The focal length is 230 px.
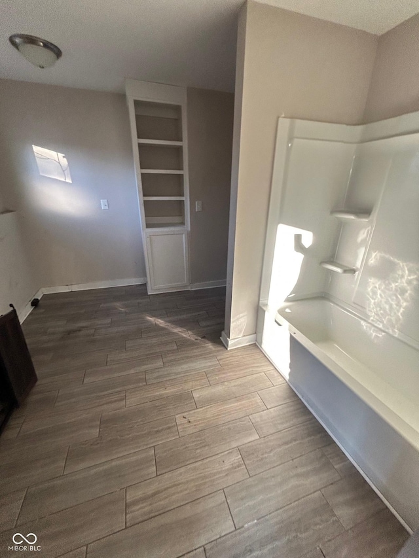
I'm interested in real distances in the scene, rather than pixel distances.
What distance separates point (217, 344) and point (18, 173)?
296 cm

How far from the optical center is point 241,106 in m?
1.47

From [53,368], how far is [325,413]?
2.07 meters

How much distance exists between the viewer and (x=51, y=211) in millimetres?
2816

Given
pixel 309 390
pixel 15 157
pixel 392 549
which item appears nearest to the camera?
pixel 392 549

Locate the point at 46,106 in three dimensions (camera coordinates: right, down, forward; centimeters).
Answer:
(-179, -190, 247)

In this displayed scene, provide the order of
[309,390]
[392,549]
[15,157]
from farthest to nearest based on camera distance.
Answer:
[15,157], [309,390], [392,549]

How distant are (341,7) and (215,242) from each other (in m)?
2.26

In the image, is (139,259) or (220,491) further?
(139,259)

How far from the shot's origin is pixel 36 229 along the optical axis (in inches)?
111

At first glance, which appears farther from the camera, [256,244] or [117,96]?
[117,96]

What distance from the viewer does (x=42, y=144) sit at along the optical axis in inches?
101

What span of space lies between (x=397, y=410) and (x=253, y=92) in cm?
223

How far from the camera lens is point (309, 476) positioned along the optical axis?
1187 millimetres

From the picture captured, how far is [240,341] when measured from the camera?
2123mm

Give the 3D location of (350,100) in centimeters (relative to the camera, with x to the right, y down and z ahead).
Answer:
(107, -135, 171)

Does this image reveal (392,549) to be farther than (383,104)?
No

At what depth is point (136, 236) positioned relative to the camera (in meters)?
3.22

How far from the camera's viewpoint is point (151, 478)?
117 centimetres

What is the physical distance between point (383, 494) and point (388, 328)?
1.01m

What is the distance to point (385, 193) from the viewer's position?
5.41ft

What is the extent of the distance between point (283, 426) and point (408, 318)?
1.12m

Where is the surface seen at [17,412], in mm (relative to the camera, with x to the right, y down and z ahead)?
(-1274, 885, 1495)
